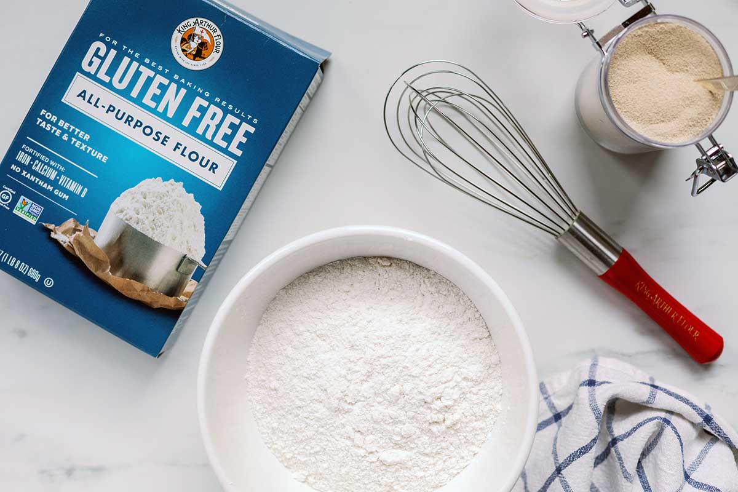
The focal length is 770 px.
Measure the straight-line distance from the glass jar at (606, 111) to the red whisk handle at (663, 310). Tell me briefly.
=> 13.8 centimeters
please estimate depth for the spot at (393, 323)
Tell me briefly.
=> I'd say 45.8 centimeters.
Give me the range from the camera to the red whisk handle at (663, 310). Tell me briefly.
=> 49.7 centimeters.
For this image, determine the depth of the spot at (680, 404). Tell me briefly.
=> About 49.2 centimeters.
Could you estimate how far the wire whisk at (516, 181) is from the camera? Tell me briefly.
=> 50.8 centimeters or so.
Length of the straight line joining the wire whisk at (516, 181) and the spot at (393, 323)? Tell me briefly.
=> Around 13.1 centimeters.
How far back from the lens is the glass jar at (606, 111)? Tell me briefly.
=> I'd say 45.3 centimeters.
